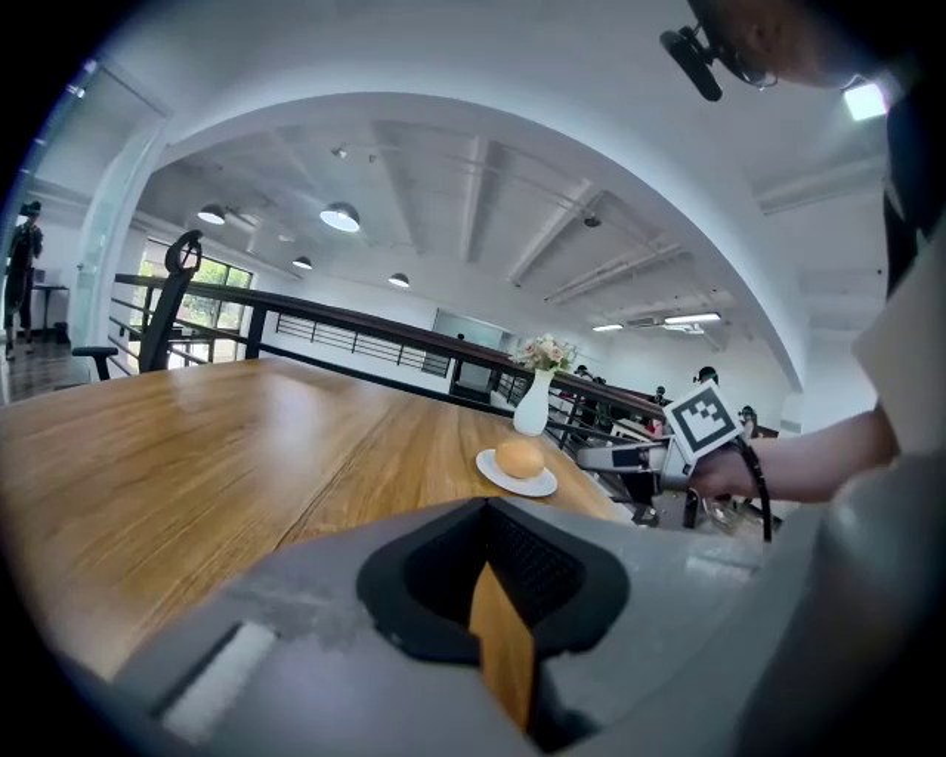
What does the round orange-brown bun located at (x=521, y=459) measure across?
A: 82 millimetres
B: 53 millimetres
A
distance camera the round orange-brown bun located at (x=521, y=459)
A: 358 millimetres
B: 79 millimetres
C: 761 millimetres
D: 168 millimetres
A
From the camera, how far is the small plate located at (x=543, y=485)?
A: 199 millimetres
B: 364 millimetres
B
